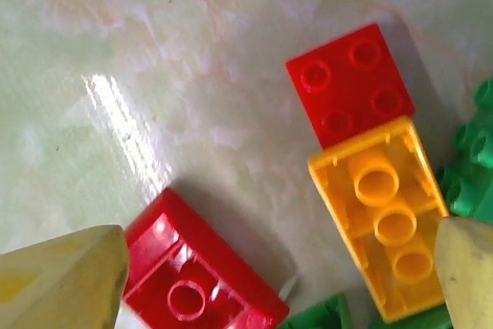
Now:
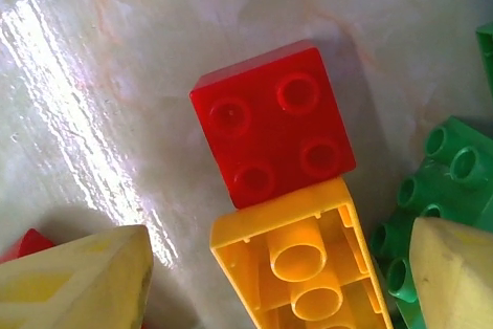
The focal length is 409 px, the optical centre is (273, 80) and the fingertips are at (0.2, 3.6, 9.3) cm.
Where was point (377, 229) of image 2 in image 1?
[437, 170]
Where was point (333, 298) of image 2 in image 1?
[408, 222]
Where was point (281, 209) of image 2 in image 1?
[359, 139]
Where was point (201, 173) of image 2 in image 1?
[292, 139]
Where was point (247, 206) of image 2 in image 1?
[332, 145]
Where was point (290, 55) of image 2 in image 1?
[357, 29]
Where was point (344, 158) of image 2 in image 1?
[405, 102]
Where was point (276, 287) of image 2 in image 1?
[360, 216]
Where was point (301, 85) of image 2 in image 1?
[367, 47]
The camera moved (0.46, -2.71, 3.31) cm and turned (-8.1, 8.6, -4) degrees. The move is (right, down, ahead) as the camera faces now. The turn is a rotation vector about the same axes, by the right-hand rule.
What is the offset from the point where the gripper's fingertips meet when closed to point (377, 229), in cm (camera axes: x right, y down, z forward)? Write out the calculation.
In image 1: (437, 170)
Lens distortion: small
Corrected for the turn = (437, 170) rotated by (8.1, -8.6, 4) degrees = (362, 116)
Disparity in y = 116 - 229 = -113 px
Pixels from centre = 116 - 80 = 36 px
Depth = (focal length × move down - pixels from centre × move ahead) / disparity = (409 × (-2.71) - 36 × 3.31) / (-113) = (-1108.39 - 119.16) / (-113) = -1227.55 / (-113) = 10.9 cm
Right of the camera = (x - centre x) × depth / focal length = (377 - 273) × 10.9 / 409 = 2.8 cm
Down from the camera = (y - centre y) × depth / focal length = (229 - 80) × 10.9 / 409 = 4.0 cm
From the fingertips = (right, down, depth) - fingertips = (2.8, 4.0, 10.9) - (0.2, 3.6, 9.3) = (2.6, 0.4, 1.6) cm
Between the fingers? maybe
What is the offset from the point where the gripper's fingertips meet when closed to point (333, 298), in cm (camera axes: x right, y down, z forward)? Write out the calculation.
In image 1: (408, 222)
Lens distortion: small
Corrected for the turn = (408, 222) rotated by (8.1, -8.6, 4) degrees = (331, 162)
Disparity in y = 162 - 298 = -136 px
Pixels from centre = 162 - 80 = 82 px
Depth = (focal length × move down - pixels from centre × move ahead) / disparity = (409 × (-2.71) - 82 × 3.31) / (-136) = (-1108.39 - 271.42) / (-136) = -1379.81 / (-136) = 10.1 cm
Right of the camera = (x - centre x) × depth / focal length = (333 - 273) × 10.1 / 409 = 1.5 cm
Down from the camera = (y - centre y) × depth / focal length = (298 - 80) × 10.1 / 409 = 5.4 cm
From the fingertips = (right, down, depth) - fingertips = (1.5, 5.4, 10.1) - (0.2, 3.6, 9.3) = (1.3, 1.8, 0.8) cm
Between the fingers? no
